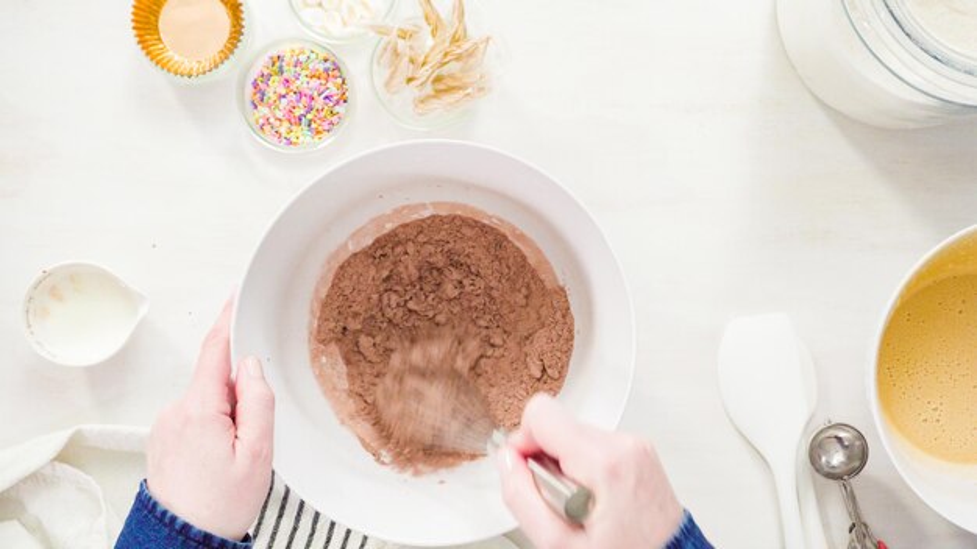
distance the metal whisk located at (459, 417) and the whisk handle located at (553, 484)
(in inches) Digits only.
6.1
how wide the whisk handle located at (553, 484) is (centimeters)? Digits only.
1.9
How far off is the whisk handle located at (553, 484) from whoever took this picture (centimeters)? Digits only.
79.2
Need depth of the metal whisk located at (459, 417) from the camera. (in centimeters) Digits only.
93.4
